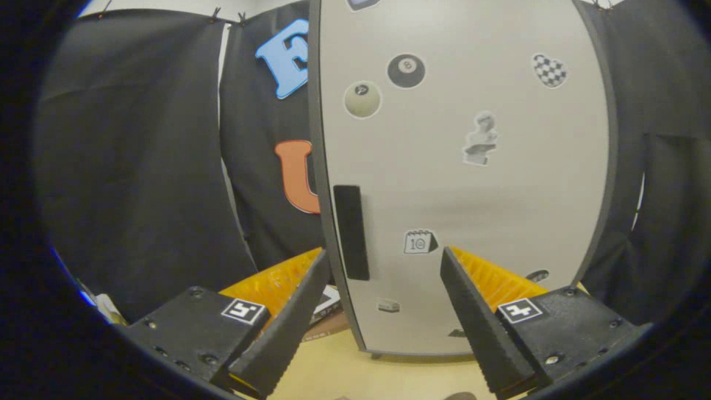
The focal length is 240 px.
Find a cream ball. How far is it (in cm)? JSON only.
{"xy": [362, 99], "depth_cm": 26.7}
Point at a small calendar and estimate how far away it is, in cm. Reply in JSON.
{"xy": [419, 242], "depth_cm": 27.9}
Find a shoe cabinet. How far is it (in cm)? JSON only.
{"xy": [462, 156], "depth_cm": 25.0}
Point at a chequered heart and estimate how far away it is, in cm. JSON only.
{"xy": [550, 70], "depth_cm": 20.4}
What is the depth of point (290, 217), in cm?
89.5
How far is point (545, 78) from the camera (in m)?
0.208
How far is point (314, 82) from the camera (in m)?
0.282
